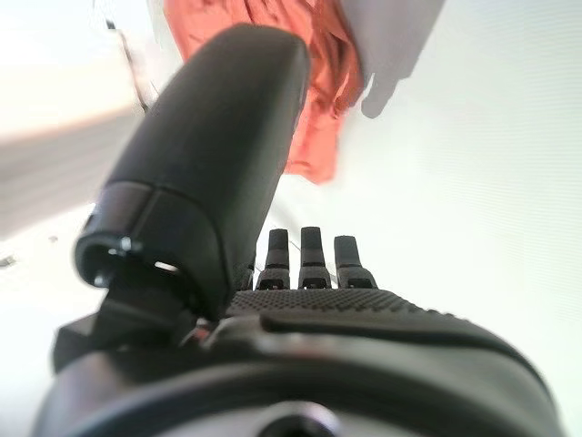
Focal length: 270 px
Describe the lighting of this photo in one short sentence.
The photo is very bright and overexposed, with the background looking washed out.
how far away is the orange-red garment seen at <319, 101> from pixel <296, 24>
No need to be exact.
approximately 8 cm
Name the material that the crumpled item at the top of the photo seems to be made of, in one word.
Fabric
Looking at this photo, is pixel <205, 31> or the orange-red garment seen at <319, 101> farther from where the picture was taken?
pixel <205, 31>
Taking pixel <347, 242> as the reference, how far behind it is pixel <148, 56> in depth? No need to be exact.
approximately 45 cm
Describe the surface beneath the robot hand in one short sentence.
It is a plain, pale white surface.
